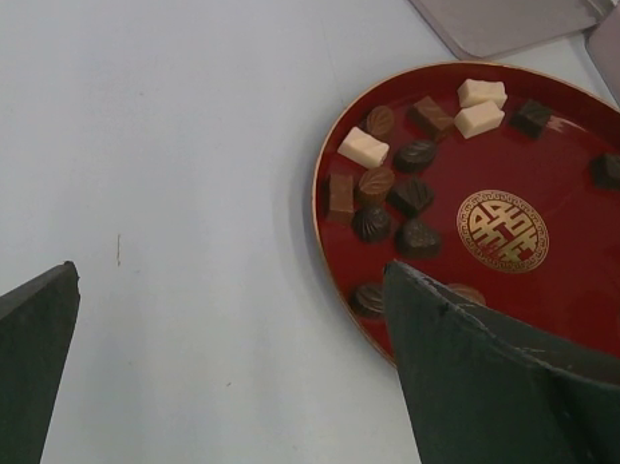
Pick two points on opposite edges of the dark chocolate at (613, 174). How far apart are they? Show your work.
Actual size ~ 2.8 cm
Endpoints: (613, 154), (613, 189)
Size in the image = 189 - 154 = 35 px
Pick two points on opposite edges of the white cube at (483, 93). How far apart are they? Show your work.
Actual size ~ 3.8 cm
Endpoints: (458, 93), (505, 93)
Size in the image = 505 - 458 = 47 px
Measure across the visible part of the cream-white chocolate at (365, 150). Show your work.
Actual size ~ 3.5 cm
Endpoints: (345, 139), (384, 160)
Size in the image = sqrt((384 - 345)**2 + (160 - 139)**2) = 44 px
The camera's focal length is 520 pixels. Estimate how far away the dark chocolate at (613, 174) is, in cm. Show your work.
Distance = focal length * actual size / size in the image = 520 * 2.8 / 35 = 41.6 cm
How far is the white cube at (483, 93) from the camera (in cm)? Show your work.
Distance = focal length * actual size / size in the image = 520 * 3.8 / 47 = 42.0 cm
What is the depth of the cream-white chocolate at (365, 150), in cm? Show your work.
Distance = focal length * actual size / size in the image = 520 * 3.5 / 44 = 41.4 cm
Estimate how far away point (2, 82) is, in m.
0.453
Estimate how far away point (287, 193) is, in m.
0.410
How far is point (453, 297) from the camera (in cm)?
11.5
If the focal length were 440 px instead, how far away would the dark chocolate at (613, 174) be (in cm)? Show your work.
Distance = focal length * actual size / size in the image = 440 * 2.8 / 35 = 35.2 cm
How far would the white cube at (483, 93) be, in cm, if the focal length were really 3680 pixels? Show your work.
Distance = focal length * actual size / size in the image = 3680 * 3.8 / 47 = 297.5 cm
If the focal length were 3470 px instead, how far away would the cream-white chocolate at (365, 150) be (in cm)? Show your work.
Distance = focal length * actual size / size in the image = 3470 * 3.5 / 44 = 276.0 cm
